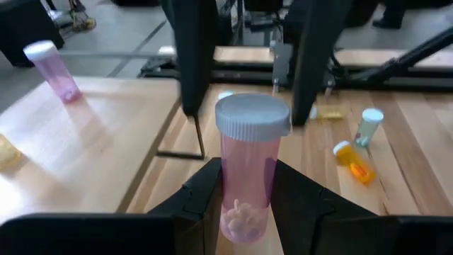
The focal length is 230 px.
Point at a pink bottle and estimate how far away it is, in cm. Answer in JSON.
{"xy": [248, 159], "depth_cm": 8.5}
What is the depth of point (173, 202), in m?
0.064
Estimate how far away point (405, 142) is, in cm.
36.3
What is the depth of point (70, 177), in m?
0.185
